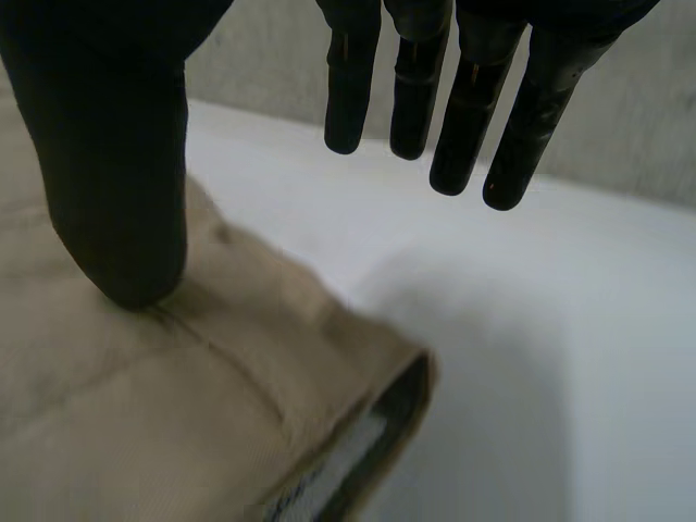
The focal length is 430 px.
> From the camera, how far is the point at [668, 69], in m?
Maybe 0.422 metres.
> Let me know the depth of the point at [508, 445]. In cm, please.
Looks like 22.2 centimetres.
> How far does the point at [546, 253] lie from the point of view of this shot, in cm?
I'd estimate 36.6 centimetres.
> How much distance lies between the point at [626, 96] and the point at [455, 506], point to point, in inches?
Straight line: 17.8 inches.
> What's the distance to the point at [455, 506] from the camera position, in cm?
It's about 19.7 centimetres away.
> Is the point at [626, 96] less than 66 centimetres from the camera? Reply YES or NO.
YES
